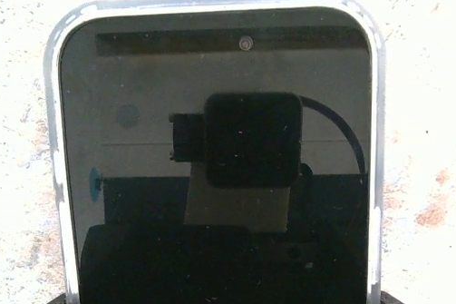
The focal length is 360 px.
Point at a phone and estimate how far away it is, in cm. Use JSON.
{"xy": [216, 120], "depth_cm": 7.8}
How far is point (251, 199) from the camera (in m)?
0.080
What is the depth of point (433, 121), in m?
0.091
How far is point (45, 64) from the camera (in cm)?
8.2
